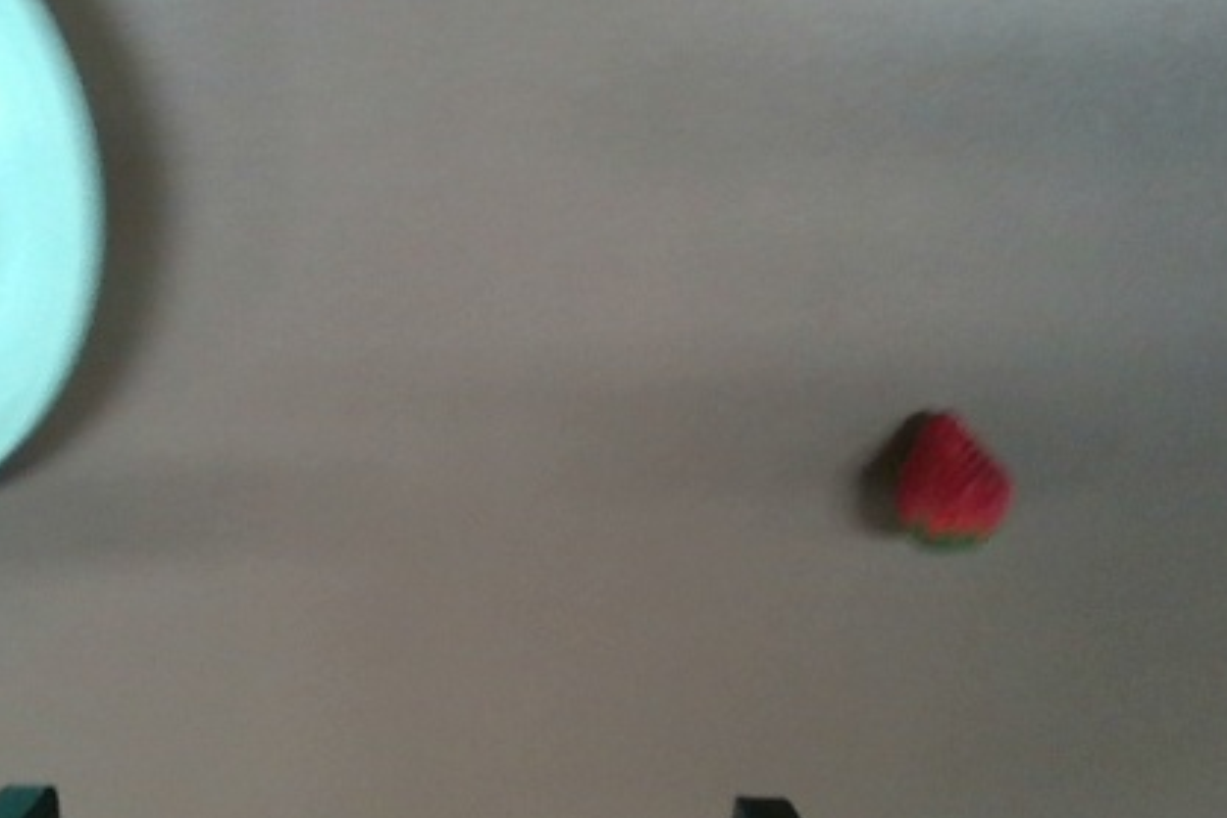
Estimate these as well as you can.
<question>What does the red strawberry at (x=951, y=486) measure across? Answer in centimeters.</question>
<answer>The red strawberry at (x=951, y=486): about 3 cm.</answer>
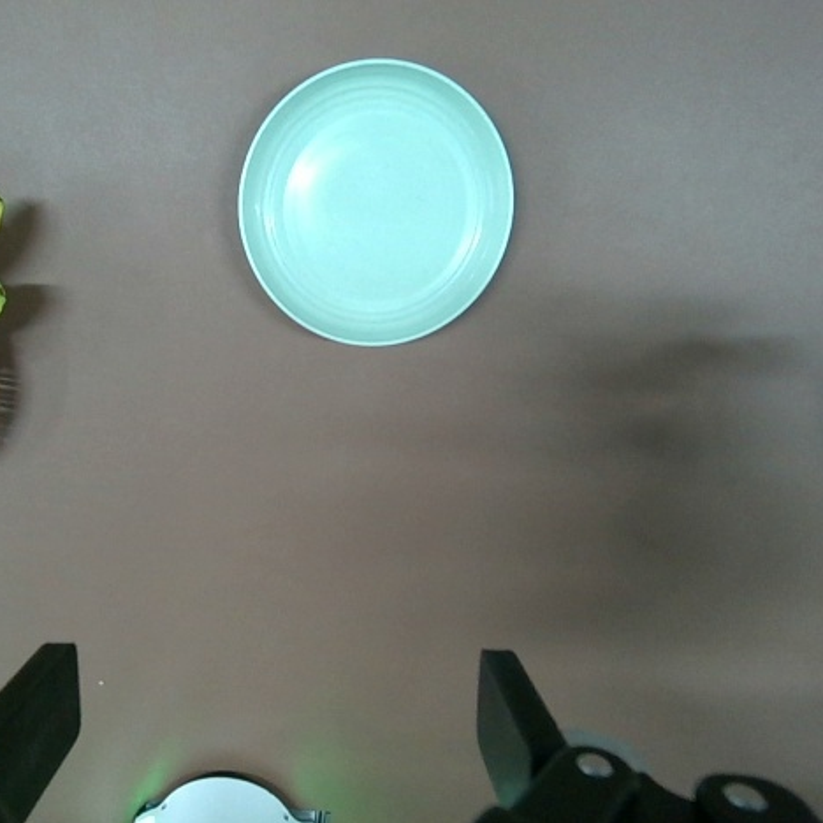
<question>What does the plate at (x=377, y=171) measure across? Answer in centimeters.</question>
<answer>The plate at (x=377, y=171): about 20 cm.</answer>
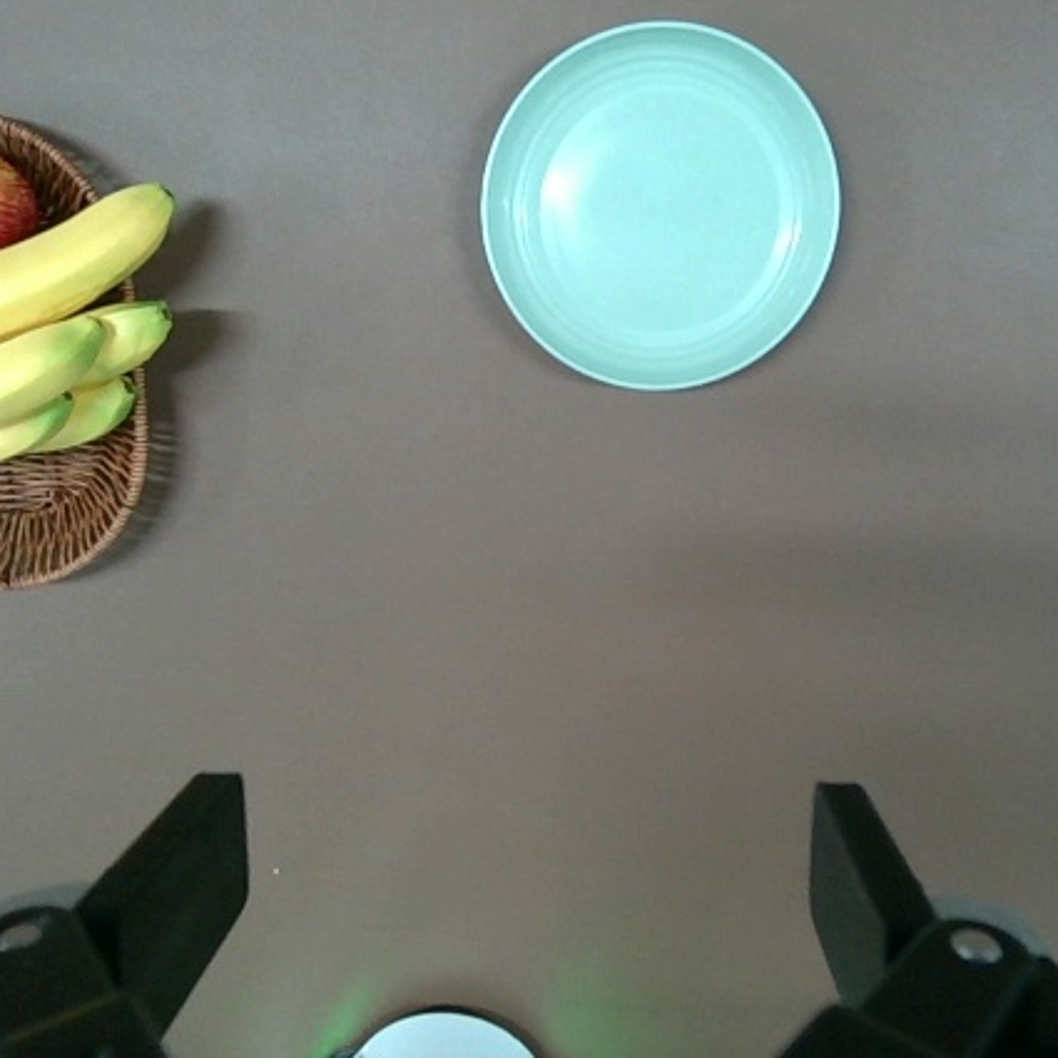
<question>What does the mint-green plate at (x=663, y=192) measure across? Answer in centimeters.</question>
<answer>The mint-green plate at (x=663, y=192): about 20 cm.</answer>
